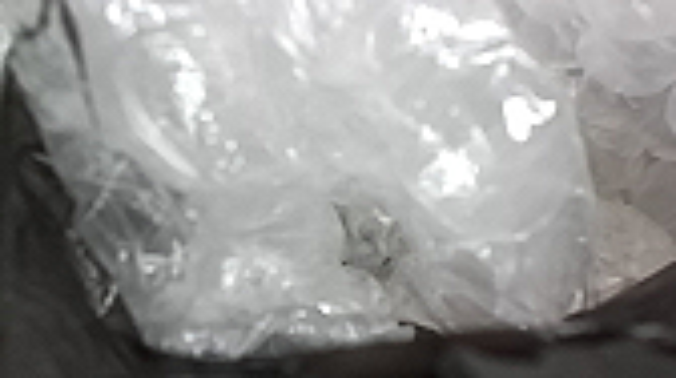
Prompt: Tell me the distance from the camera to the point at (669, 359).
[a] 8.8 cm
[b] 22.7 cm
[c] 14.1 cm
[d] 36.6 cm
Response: [a]

